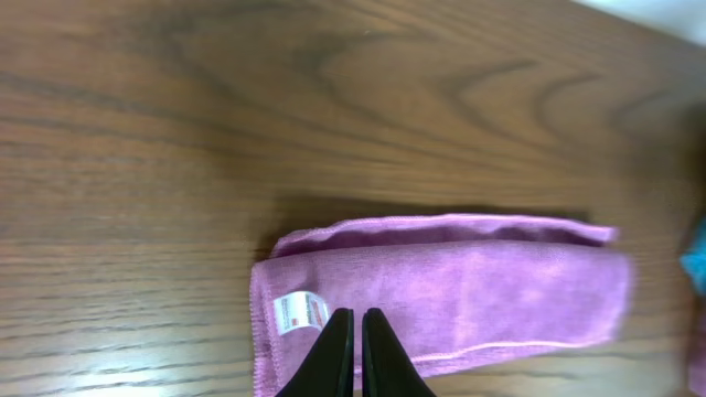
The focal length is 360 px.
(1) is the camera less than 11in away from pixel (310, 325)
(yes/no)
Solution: yes
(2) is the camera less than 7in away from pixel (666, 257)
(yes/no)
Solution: no
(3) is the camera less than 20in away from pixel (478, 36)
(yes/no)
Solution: yes
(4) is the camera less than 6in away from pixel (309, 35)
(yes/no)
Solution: no
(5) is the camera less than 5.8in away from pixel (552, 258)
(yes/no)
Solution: no
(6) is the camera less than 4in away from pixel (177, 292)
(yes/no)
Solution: no
